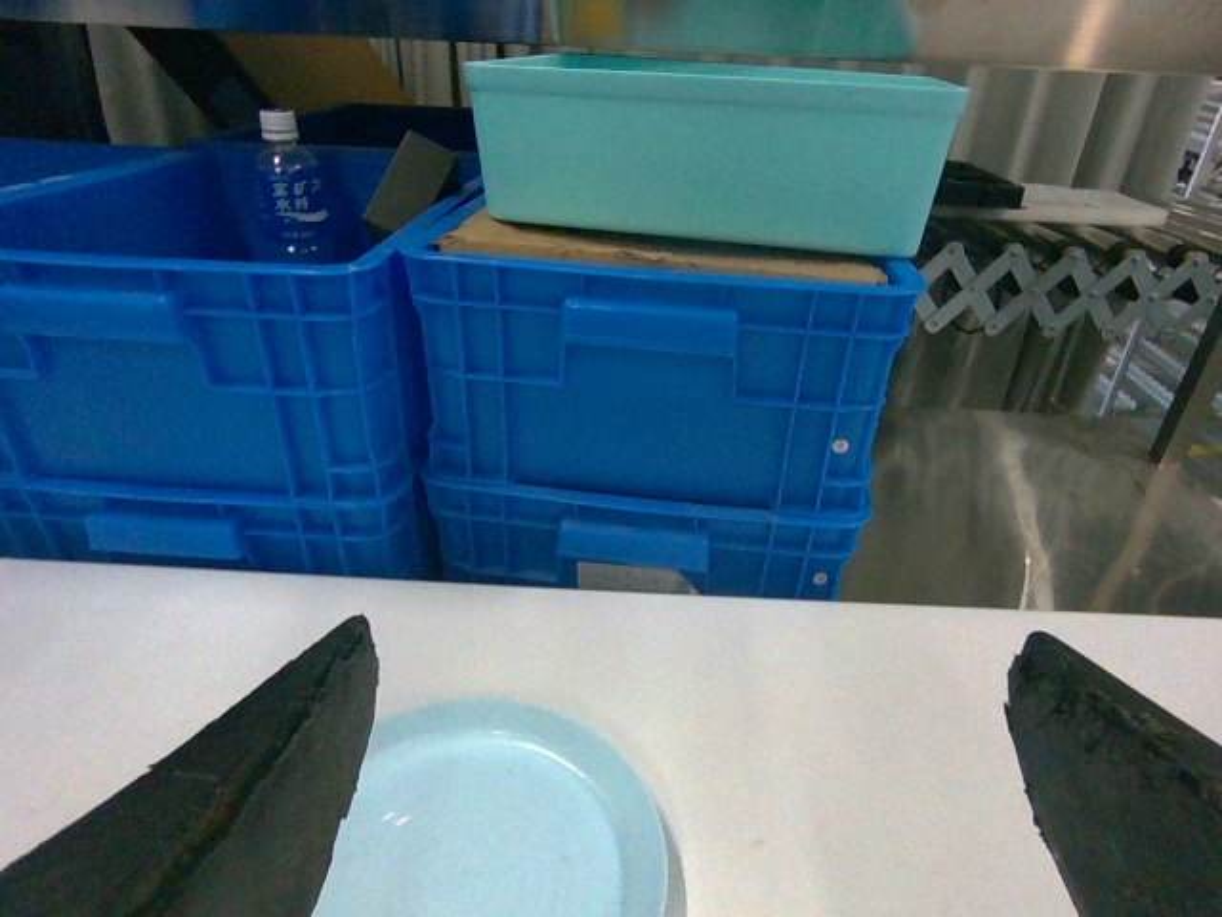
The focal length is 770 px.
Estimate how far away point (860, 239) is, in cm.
49.5
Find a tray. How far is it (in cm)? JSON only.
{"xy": [501, 824], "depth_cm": 35.7}
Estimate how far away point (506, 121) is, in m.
0.50
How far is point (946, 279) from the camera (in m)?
1.31
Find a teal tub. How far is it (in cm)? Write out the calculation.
Pixel: (711, 144)
Edge pixels: (477, 136), (941, 169)
Span in the image = √((941 - 477)² + (169 - 136)²) = 465 px
Physical span ≈ 29.9 cm
Distance from the camera = focal length × physical span / span in the image = 770 × 29.9 / 465 = 49.5 cm
